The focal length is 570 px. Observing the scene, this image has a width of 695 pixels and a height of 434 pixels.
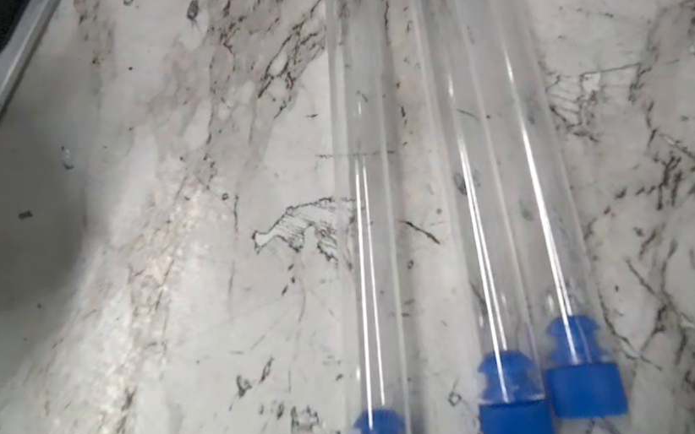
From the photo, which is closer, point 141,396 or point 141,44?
point 141,396

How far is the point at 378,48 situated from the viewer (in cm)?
16.6

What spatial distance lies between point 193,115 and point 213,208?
0.028 metres

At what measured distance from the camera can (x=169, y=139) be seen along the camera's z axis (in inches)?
6.36

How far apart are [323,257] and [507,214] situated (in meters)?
0.049

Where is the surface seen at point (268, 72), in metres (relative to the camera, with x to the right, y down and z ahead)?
(-0.024, -0.041, 0.165)

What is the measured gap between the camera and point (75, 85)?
0.167 metres

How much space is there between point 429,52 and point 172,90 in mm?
76

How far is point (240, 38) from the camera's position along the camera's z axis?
0.168 metres

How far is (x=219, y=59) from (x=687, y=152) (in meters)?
0.132

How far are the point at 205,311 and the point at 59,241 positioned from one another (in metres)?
0.047

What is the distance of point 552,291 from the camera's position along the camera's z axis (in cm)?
14.4

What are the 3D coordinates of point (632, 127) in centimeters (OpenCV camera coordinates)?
(7.6, -2.3, 15.7)

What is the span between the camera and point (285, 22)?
0.169 meters

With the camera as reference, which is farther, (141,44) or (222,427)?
(141,44)

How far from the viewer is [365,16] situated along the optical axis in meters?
0.168

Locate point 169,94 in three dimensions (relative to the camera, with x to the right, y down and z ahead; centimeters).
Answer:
(-5.4, -3.5, 16.5)

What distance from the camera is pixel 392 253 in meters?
0.152

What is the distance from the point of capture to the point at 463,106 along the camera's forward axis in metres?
0.155
